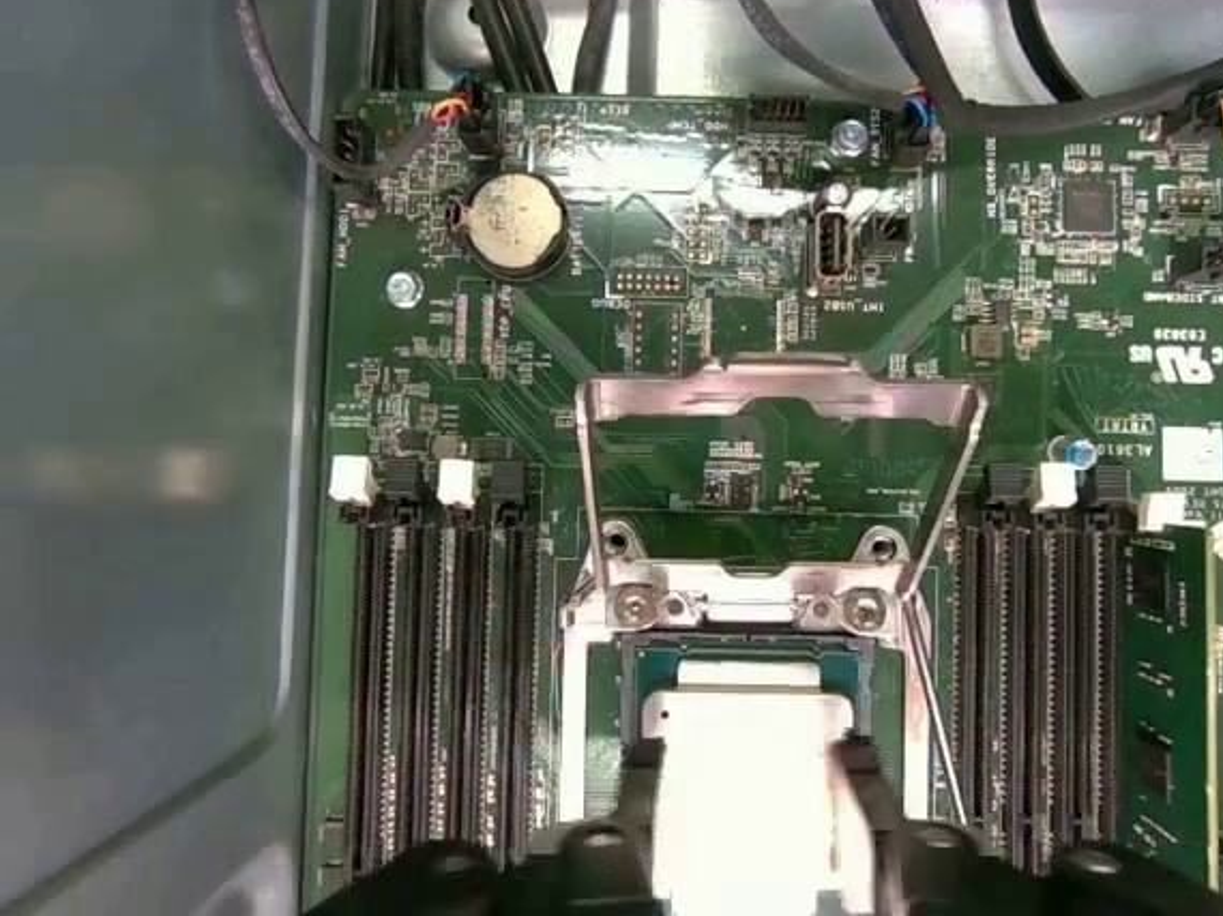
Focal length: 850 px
open gripper how much for the round coin battery? roughly 0.021 meters
Give me the depth of the round coin battery. roughly 0.175 meters
Can you tell how far the green board is from the camera? roughly 0.181 meters
